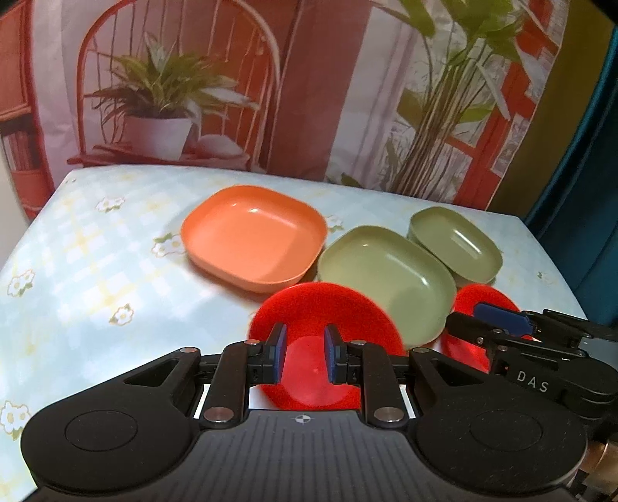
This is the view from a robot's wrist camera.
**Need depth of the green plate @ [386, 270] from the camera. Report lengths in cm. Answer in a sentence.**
In camera coordinates, the green plate @ [386, 270] has a depth of 33.2 cm.

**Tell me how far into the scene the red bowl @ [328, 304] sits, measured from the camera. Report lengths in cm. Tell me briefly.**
The red bowl @ [328, 304] sits 24.1 cm from the camera.

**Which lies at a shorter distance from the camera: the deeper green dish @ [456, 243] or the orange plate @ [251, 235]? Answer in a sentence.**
Of the orange plate @ [251, 235] and the deeper green dish @ [456, 243], the one nearer the lens is the orange plate.

